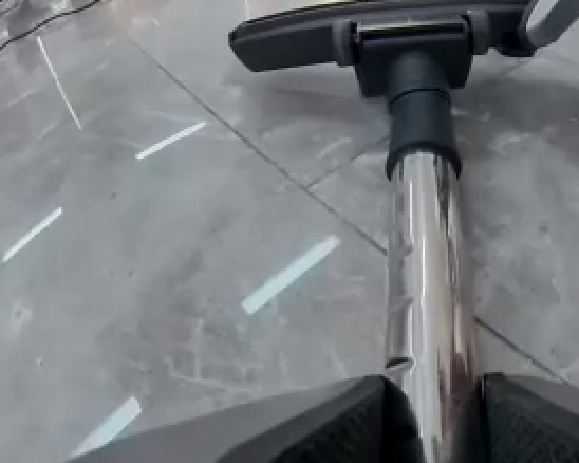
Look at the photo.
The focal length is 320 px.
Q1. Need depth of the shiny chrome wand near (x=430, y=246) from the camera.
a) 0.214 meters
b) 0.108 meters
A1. b) 0.108 meters

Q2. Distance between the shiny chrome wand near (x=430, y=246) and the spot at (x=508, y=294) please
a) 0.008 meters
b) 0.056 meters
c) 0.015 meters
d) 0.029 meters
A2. b) 0.056 meters

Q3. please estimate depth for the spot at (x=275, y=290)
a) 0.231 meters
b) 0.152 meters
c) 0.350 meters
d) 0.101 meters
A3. b) 0.152 meters

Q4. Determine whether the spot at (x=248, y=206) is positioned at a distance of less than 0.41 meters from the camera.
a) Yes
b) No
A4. a) Yes

